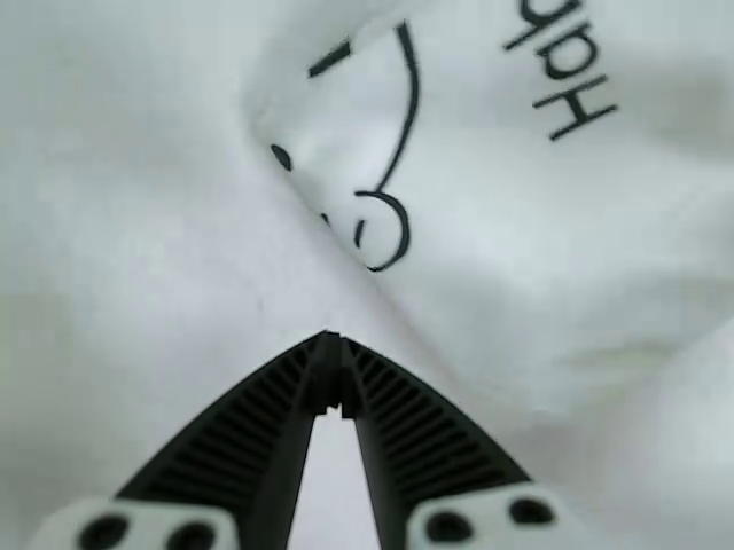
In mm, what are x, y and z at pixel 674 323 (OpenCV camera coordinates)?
(114, 18, 192)

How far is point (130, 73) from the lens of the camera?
154 millimetres

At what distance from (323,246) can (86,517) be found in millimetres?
118

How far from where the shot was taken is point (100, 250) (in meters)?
0.180

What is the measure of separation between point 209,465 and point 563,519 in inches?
2.21

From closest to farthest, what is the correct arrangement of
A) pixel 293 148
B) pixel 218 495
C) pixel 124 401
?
pixel 218 495 → pixel 293 148 → pixel 124 401

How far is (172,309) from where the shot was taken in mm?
191

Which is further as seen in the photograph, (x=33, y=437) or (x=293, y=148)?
(x=33, y=437)

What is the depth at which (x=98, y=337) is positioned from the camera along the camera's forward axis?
7.73 inches

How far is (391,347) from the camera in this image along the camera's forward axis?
0.650 feet

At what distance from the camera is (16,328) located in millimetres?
195

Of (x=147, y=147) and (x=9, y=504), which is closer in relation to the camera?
(x=147, y=147)

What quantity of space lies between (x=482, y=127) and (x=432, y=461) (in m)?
0.109

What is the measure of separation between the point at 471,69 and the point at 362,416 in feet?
0.349

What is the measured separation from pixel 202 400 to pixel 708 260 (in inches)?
7.66

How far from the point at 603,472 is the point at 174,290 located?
194 mm

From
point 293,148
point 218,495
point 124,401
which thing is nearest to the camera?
point 218,495

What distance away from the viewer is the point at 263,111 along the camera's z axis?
159 millimetres

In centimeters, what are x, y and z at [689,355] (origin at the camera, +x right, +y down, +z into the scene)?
(12.4, 3.1, 19.9)

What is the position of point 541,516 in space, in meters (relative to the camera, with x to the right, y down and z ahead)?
(0.026, 0.036, 0.078)

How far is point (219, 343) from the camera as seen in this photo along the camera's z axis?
0.197 metres

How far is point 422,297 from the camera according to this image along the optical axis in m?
0.188

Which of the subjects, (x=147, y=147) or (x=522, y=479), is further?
(x=147, y=147)
